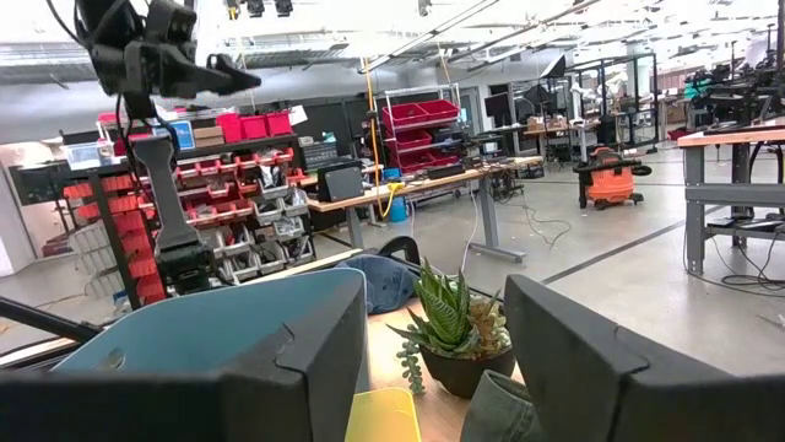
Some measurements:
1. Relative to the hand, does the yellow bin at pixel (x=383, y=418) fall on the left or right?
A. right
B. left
B
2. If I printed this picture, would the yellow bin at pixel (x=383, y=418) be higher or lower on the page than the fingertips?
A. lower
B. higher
A
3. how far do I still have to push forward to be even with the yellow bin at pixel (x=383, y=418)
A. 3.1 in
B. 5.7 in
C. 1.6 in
B
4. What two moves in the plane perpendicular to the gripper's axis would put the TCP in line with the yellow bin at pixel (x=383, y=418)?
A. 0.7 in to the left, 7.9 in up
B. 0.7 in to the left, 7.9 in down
B
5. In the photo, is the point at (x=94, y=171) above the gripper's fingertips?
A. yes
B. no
A
